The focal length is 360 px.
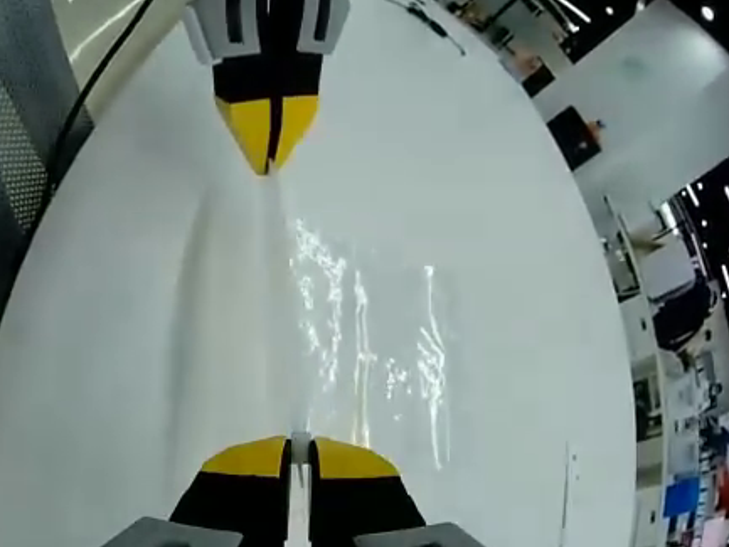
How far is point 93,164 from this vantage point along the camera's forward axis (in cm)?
16.8

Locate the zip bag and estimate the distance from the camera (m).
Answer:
(364, 323), 0.255 m

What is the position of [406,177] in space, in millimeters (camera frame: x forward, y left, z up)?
(369, -47, 101)

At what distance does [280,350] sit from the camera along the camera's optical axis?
8.10 inches

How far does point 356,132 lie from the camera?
1.143ft

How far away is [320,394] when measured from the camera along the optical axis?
211mm

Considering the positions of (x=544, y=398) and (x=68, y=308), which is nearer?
(x=68, y=308)

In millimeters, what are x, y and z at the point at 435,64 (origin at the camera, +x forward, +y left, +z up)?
(654, -169, 436)

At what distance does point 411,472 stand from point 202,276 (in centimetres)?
19.8

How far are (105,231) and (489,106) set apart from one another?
2.751 feet

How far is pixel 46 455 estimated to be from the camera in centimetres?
10.1

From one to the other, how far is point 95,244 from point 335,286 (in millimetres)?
161

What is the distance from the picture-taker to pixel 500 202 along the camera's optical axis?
514 millimetres

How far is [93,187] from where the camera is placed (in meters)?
0.164

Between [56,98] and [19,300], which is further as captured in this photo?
[56,98]

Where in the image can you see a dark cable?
(113, 53)

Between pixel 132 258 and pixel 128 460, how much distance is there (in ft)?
0.366

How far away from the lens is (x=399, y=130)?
1.341ft

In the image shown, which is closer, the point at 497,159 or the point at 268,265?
the point at 268,265
